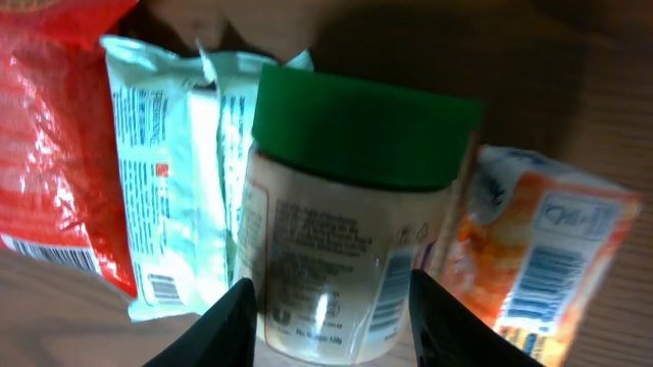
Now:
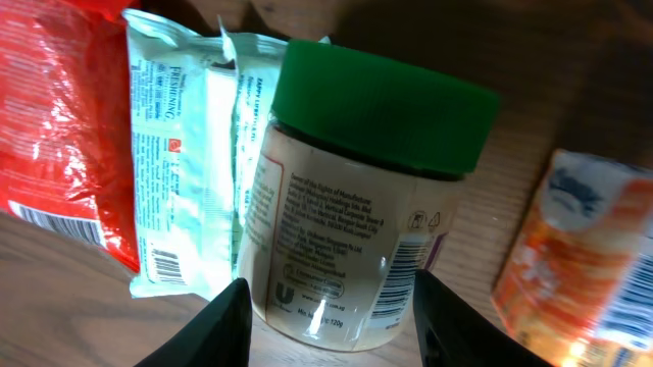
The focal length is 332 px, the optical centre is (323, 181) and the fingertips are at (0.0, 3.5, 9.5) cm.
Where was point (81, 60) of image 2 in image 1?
[60, 91]
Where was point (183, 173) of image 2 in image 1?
[172, 197]
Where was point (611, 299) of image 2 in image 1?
[512, 287]
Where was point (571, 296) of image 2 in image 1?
[483, 287]
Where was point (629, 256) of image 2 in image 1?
[524, 247]
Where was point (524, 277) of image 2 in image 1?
[454, 271]
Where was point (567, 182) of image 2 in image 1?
[485, 177]
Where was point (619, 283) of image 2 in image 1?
[518, 273]
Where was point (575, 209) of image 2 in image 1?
[489, 203]
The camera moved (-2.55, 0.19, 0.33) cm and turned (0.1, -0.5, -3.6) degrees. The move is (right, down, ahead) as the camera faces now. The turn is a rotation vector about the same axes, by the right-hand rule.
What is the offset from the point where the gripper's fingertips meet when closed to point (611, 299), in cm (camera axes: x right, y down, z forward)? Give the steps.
Same point in image 1: (512, 287)
Lens distortion: small
With the camera's turn undone = (512, 287) rotated by (-0.1, 0.5, 3.6) degrees = (509, 300)
Shift in x = 509 - 611 = -102 px
Pixels from centre = 509 - 323 = 186 px
Depth = (focal length · move right - pixels from centre · move ahead) / shift = (332 · (-2.55) - 186 · 0.33) / (-102) = (-846.6 - 61.38) / (-102) = -907.98 / (-102) = 8.9 cm
Right of the camera = (x - centre x) · depth / focal length = (611 - 323) · 8.9 / 332 = 7.7 cm
Down from the camera = (y - centre y) · depth / focal length = (299 - 181) · 8.9 / 332 = 3.2 cm
Offset = (right, down, depth) - fingertips = (7.7, 3.2, 8.9) - (0.0, 3.5, 9.5) = (7.7, -0.3, -0.6) cm
Is that point where the fingertips would close? no
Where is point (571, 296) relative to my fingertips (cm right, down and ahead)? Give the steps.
Same point in image 1: (483, 287)
Lens distortion: small
With the camera's turn undone = (483, 287) rotated by (-0.1, 0.5, 3.6) degrees = (480, 298)
Shift in x = 480 - 571 = -91 px
Pixels from centre = 480 - 323 = 157 px
Depth = (focal length · move right - pixels from centre · move ahead) / shift = (332 · (-2.55) - 157 · 0.33) / (-91) = (-846.6 - 51.81) / (-91) = -898.41 / (-91) = 9.9 cm
Right of the camera = (x - centre x) · depth / focal length = (571 - 323) · 9.9 / 332 = 7.4 cm
Down from the camera = (y - centre y) · depth / focal length = (296 - 181) · 9.9 / 332 = 3.4 cm
Offset = (right, down, depth) - fingertips = (7.4, 3.4, 9.9) - (0.0, 3.5, 9.5) = (7.4, -0.1, 0.4) cm
Is that point where the fingertips would close? no
